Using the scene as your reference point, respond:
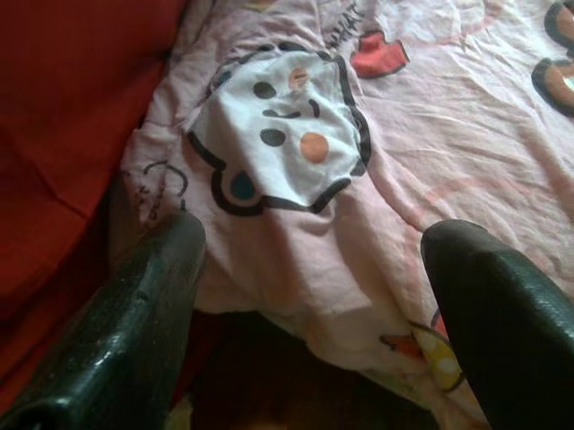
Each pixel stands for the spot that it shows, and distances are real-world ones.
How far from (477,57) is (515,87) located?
0.052 metres

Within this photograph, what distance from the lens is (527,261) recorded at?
72mm

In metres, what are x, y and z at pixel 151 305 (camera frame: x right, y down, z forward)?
(-0.024, 0.016, 0.063)

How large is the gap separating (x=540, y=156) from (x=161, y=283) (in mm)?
330

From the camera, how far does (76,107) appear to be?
0.325m

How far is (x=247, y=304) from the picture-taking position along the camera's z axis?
350mm

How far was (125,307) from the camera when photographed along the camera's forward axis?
0.060m

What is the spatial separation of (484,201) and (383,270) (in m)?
0.100

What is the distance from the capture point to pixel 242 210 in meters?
0.320

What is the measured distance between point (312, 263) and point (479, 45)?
29.5 centimetres

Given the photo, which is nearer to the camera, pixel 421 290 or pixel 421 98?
pixel 421 290

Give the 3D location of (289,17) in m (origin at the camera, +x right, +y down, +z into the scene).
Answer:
(-0.001, -0.218, 0.399)

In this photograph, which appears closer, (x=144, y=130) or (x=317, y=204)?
(x=317, y=204)

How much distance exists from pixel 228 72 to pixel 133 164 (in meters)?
0.141

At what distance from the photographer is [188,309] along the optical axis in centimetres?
8.5

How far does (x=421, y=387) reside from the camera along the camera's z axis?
29.9cm

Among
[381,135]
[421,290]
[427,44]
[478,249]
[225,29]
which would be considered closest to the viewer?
[478,249]

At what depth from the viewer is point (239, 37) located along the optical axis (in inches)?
16.23

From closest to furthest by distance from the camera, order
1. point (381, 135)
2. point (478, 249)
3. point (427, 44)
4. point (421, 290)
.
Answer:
point (478, 249) < point (421, 290) < point (381, 135) < point (427, 44)

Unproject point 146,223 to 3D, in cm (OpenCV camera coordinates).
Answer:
(-14.6, 1.0, 36.7)

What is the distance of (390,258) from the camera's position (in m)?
0.281

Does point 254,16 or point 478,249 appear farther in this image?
point 254,16

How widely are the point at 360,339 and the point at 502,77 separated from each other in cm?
28.4
